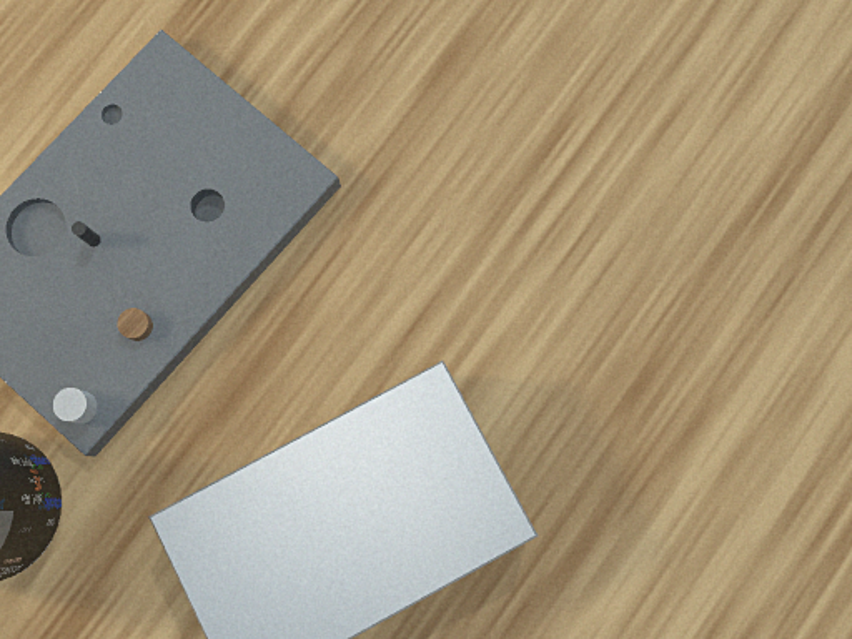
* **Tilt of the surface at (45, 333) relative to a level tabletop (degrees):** 0
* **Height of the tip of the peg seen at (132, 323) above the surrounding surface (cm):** 0.7
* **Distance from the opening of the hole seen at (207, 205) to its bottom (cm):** 0.8
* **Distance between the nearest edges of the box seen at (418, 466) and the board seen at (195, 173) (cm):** 3.7
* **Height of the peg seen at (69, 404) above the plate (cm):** 1.2
